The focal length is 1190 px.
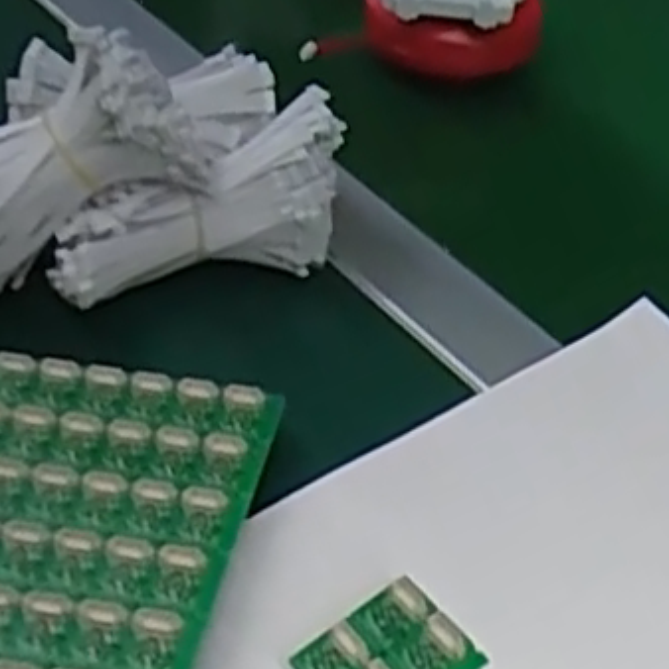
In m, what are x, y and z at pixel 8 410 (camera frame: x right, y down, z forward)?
(-0.106, 0.024, 0.407)

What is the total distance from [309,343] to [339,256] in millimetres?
38

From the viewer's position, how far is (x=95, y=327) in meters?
0.46

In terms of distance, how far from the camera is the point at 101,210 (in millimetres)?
441

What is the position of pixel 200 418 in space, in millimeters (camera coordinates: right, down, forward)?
(-43, 27, 402)

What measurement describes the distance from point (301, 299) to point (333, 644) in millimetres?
166

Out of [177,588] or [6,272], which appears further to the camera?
[6,272]

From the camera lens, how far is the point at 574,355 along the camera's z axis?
436 mm

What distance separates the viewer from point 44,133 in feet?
1.40

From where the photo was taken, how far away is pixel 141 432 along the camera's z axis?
39.9cm

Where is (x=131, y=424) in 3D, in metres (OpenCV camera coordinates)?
(-0.065, 0.029, 0.402)

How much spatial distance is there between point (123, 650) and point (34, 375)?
11.2cm

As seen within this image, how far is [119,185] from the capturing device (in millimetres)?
438

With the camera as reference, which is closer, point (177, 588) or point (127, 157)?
point (177, 588)

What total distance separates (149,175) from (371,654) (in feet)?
0.62

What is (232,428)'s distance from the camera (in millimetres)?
398

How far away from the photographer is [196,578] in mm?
359

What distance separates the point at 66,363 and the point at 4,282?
0.05 metres

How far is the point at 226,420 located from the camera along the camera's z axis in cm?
40.0

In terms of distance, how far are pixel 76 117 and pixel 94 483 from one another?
0.422ft
